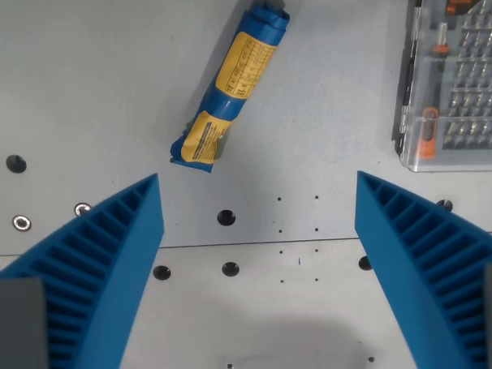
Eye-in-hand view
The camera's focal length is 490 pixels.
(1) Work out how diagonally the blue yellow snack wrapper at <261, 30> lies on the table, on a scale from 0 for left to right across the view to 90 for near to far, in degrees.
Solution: approximately 63 deg
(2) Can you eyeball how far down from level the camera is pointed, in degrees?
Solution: approximately 64 deg
